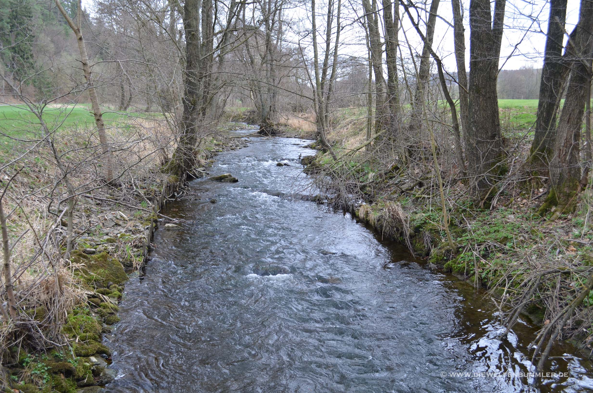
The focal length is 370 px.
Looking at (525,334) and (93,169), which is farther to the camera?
(93,169)

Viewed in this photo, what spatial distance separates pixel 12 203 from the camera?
21.5 ft

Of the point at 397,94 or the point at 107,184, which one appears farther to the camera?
the point at 397,94

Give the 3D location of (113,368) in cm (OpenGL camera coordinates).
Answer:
(-209, -197, -420)

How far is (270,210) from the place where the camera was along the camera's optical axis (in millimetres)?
10188

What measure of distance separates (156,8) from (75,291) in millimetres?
11976

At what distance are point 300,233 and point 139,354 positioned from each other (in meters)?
4.76

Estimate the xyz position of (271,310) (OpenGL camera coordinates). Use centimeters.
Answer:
(-37, -171, -552)

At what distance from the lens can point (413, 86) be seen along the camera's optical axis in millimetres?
9530

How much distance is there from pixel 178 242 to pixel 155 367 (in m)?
3.92

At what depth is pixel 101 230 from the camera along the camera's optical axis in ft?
24.4

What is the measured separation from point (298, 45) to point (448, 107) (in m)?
4.53

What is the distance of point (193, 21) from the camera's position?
462 inches

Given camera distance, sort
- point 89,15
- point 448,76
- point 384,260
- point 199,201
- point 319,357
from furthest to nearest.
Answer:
point 89,15
point 199,201
point 448,76
point 384,260
point 319,357

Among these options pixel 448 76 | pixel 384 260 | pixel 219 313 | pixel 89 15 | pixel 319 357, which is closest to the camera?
pixel 319 357

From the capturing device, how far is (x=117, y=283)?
5.98 m

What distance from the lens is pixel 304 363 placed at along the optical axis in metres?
4.44

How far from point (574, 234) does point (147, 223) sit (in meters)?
8.03

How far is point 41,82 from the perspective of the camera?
7.19m

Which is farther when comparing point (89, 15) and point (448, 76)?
point (89, 15)

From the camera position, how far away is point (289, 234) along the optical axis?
8531 millimetres

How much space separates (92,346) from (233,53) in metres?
17.5

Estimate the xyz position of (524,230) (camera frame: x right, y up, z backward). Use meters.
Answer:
(3.86, -0.57, -6.20)
